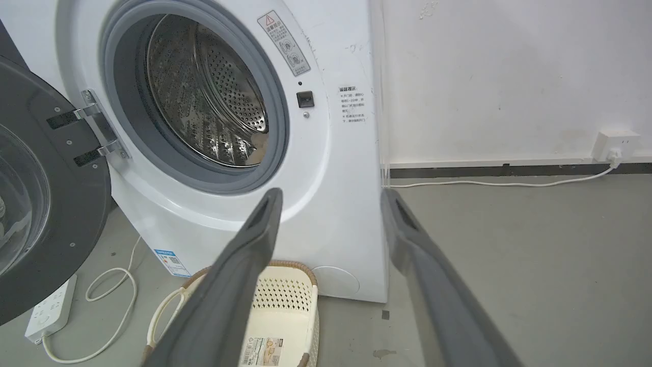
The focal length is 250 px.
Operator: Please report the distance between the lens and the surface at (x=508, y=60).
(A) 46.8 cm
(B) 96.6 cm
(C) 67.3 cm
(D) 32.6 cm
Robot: C
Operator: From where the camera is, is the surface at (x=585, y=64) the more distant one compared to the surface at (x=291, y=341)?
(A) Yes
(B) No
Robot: A
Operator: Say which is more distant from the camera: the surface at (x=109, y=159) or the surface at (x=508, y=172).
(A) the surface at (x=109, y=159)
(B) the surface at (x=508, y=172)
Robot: B
